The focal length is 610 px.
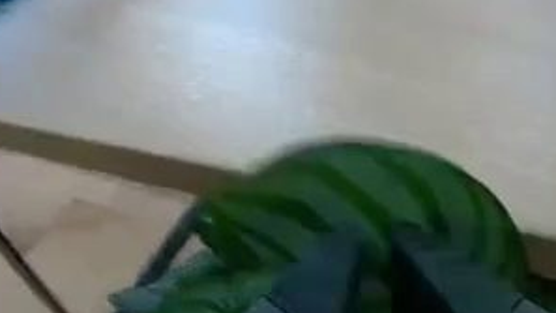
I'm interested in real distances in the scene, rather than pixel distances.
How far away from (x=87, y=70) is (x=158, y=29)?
0.074ft

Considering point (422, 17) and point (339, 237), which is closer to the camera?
point (339, 237)

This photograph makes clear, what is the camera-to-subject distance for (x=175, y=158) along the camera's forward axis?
13.6cm

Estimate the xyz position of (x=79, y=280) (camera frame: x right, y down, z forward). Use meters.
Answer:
(-0.099, 0.062, 0.315)

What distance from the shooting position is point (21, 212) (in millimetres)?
362

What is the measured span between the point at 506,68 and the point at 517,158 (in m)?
0.026

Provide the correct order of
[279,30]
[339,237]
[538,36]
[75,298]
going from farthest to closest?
[75,298] > [279,30] > [538,36] > [339,237]

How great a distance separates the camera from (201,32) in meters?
0.168

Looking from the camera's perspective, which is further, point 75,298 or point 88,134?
point 75,298

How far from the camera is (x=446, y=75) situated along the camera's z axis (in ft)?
0.432

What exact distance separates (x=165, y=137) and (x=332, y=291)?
2.96 inches

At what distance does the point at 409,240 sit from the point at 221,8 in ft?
0.342

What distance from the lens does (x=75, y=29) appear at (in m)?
0.185

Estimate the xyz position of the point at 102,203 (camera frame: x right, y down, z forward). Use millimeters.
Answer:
(-98, 26, 352)

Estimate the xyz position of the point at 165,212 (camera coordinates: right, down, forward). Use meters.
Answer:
(-0.060, 0.030, 0.335)

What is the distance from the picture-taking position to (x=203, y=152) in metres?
0.134

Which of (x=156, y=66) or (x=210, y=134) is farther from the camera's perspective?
(x=156, y=66)

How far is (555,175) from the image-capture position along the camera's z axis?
4.23 inches

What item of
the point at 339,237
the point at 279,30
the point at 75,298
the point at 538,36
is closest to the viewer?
the point at 339,237

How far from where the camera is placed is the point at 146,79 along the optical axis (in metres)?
0.159

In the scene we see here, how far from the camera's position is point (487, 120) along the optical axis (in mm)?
120

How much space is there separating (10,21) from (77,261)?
0.159 m
